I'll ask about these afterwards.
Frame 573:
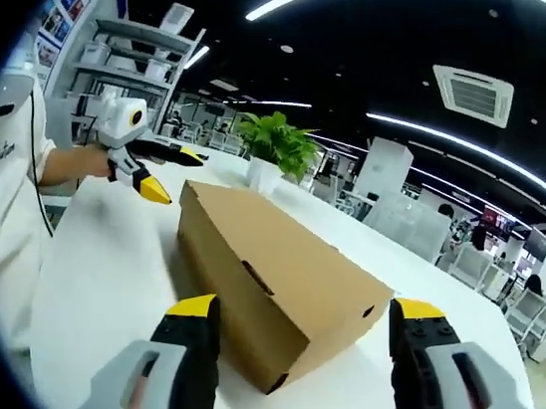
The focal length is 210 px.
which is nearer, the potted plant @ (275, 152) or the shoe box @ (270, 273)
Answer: shoe box
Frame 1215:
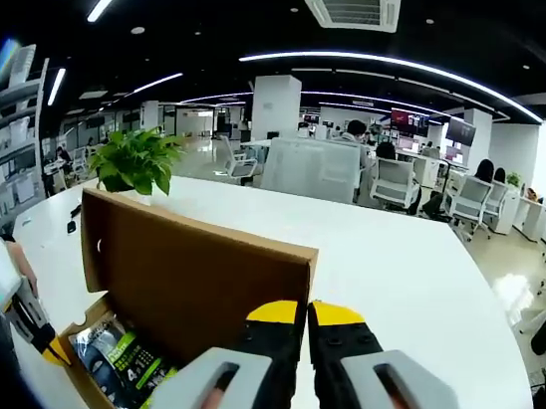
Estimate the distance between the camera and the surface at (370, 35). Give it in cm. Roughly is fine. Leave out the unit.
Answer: 201
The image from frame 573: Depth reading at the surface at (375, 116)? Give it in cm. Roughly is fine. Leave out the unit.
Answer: 373
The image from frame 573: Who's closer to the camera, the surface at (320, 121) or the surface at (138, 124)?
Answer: surface at (138, 124)
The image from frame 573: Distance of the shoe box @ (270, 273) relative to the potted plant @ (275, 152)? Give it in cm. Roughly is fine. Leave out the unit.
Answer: 68
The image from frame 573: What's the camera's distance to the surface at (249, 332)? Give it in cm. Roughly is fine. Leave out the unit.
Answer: 15
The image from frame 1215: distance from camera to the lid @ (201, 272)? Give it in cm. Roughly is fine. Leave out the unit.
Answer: 15
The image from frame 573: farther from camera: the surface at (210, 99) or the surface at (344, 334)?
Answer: surface at (210, 99)
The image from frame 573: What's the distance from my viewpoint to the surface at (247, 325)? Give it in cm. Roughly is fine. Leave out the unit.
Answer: 15
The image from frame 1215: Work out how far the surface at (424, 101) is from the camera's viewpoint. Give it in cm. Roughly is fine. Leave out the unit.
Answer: 416
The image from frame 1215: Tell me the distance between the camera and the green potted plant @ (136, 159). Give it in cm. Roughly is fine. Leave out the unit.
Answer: 54
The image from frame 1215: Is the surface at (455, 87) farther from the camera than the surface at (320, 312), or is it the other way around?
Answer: surface at (455, 87)
